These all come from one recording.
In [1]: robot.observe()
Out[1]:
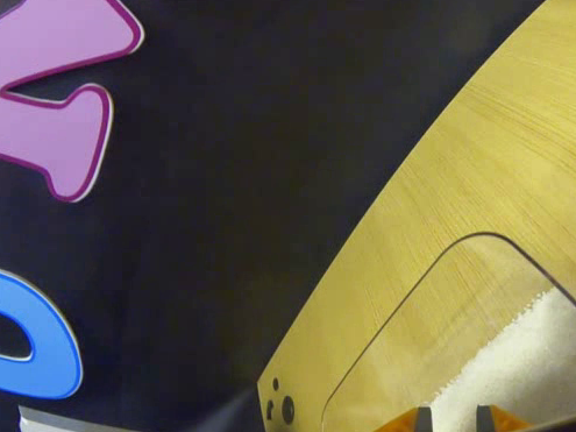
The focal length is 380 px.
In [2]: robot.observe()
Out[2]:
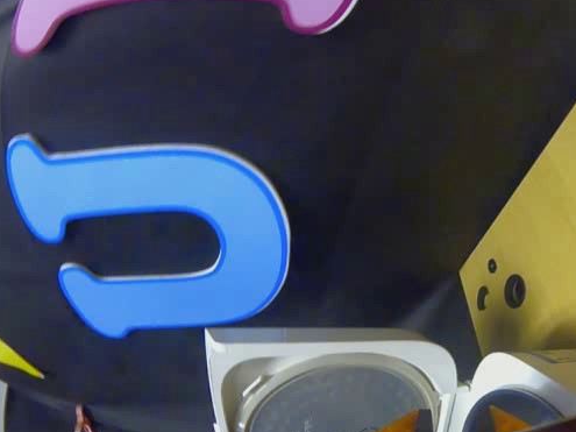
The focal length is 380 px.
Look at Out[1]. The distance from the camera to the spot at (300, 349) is 54.4 centimeters.
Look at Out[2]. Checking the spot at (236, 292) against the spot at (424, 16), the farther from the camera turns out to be the spot at (236, 292).
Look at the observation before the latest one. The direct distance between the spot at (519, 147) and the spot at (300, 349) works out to 44.2 centimeters.
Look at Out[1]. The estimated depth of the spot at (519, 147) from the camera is 29.7 centimeters.
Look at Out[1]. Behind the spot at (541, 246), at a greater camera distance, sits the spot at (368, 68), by 12.7 centimeters.
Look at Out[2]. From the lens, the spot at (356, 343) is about 27.1 centimeters away.
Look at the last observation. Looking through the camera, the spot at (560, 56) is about 28.4 centimeters away.
